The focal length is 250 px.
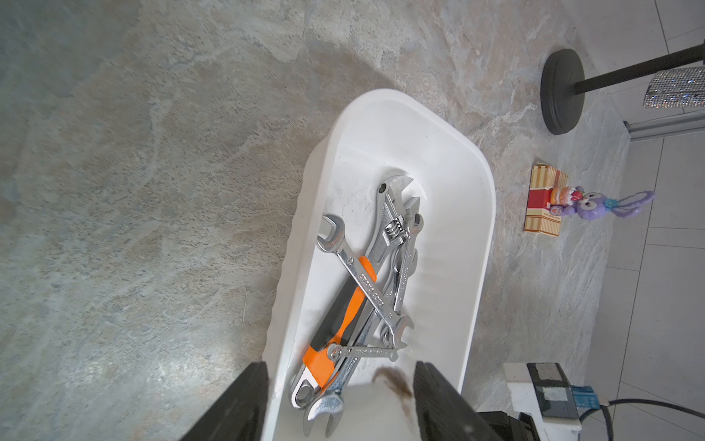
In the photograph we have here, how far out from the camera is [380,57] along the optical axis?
212 mm

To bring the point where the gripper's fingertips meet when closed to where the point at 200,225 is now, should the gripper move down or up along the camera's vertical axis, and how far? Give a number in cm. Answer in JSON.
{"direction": "up", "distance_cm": 5.3}

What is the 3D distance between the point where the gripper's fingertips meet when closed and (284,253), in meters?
0.10

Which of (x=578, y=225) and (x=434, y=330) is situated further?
(x=578, y=225)

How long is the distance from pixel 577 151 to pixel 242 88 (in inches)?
21.27

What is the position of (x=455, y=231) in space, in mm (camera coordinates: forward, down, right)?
(220, 2, 100)

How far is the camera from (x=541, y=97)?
0.35 m

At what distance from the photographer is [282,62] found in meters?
0.17

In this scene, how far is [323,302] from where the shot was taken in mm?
201

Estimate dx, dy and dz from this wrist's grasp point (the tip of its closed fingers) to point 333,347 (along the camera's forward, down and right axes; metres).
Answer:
(0.099, 0.036, -0.008)

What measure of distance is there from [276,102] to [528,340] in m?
0.48

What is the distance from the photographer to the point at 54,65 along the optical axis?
0.12 m

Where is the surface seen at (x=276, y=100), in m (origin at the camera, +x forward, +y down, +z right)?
(0.173, -0.085, -0.048)

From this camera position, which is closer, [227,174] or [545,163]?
[227,174]

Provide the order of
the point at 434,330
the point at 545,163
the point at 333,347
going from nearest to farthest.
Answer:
the point at 333,347, the point at 434,330, the point at 545,163

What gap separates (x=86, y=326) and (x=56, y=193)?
6.8cm

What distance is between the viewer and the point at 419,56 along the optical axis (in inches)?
9.18

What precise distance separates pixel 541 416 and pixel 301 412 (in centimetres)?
20.2

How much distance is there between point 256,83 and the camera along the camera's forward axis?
0.17 meters

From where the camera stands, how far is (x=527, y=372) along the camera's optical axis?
22.4 cm

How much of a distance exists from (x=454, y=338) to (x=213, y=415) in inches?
7.64

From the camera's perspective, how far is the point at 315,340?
0.634ft

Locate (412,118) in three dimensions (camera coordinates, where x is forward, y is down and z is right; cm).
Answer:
(16.0, -6.7, 4.5)

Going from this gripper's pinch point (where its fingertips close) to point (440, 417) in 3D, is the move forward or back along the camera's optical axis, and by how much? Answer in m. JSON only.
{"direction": "back", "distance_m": 0.026}

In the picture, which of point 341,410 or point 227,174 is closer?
point 227,174

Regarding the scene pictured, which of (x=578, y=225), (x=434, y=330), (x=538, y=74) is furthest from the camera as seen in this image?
(x=578, y=225)

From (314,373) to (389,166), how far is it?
6.70 inches
